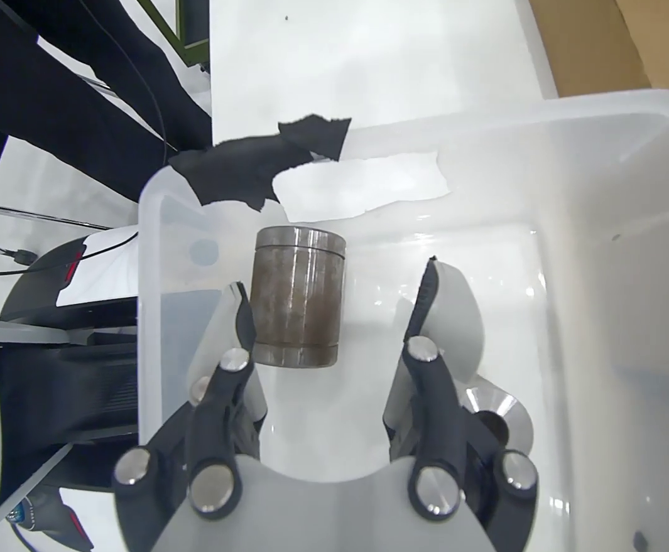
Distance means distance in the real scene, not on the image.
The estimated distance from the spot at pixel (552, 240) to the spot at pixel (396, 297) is 9.4 centimeters.
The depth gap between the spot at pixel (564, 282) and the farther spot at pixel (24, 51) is 22.4 centimeters.
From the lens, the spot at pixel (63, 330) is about 53.3 centimeters away.
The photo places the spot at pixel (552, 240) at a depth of 16.4 centimeters.
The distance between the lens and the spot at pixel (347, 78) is 21.1 centimeters.
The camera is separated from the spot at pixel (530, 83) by 18.0 centimeters.
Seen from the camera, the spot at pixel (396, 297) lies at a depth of 18.3 centimeters.
